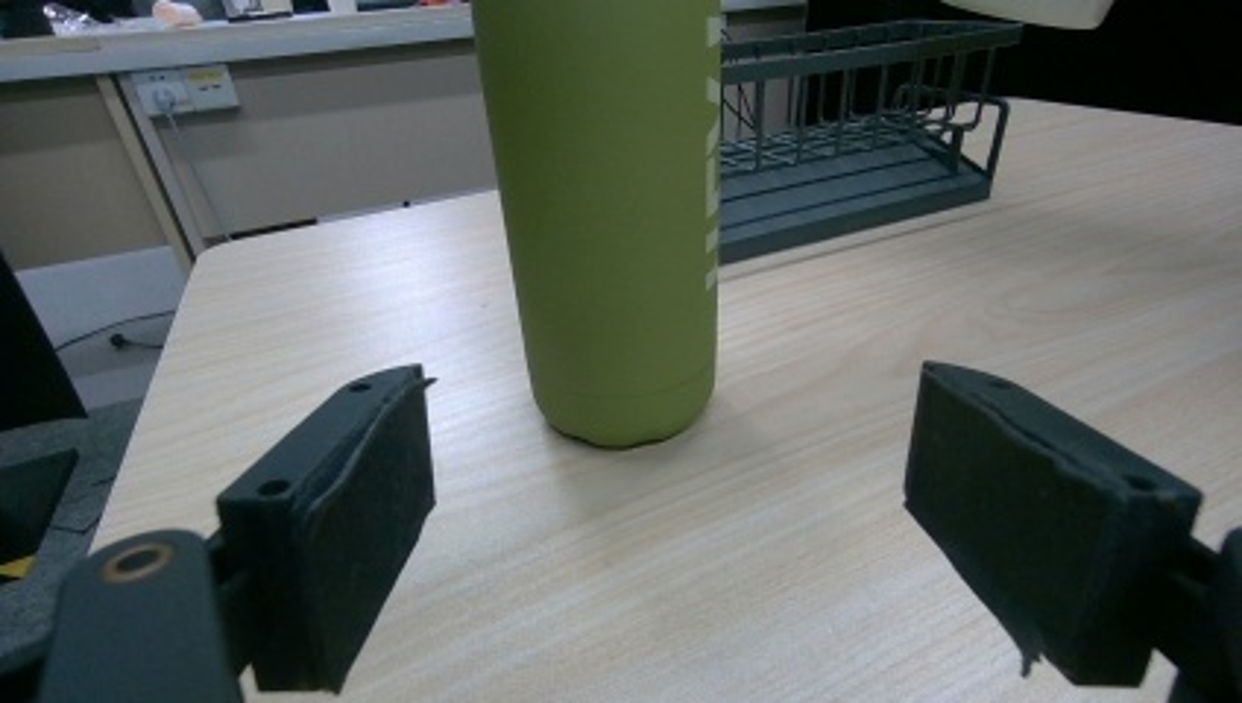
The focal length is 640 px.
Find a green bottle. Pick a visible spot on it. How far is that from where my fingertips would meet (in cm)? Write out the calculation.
Where the fingertips would meet: pixel (674, 394), depth ≈ 11.4 cm
Green bottle: pixel (596, 65), depth ≈ 16.1 cm
Forward = object depth - fingertip depth = 16.1 - 11.4 = 4.7 cm
Right of the fingertips ≈ -1.6 cm
Down from the fingertips ≈ -8.0 cm
Distance = sqrt(forward^2 + right^2 + down^2) = sqrt(4.7^2 + (-1.6)^2 + (-8.0)^2) = 9.4 cm
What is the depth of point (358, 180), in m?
1.530
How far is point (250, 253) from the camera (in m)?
0.435
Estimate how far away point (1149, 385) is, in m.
0.241
